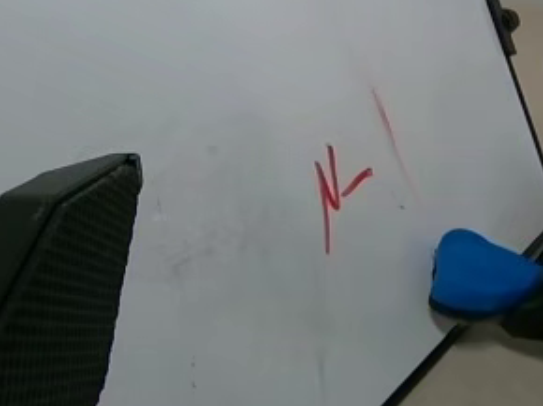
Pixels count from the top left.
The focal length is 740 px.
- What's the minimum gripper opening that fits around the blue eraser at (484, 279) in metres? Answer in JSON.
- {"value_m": 0.033}
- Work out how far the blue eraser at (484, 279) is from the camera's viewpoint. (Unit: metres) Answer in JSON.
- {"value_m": 0.264}
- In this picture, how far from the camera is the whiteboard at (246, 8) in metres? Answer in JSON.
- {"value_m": 0.243}
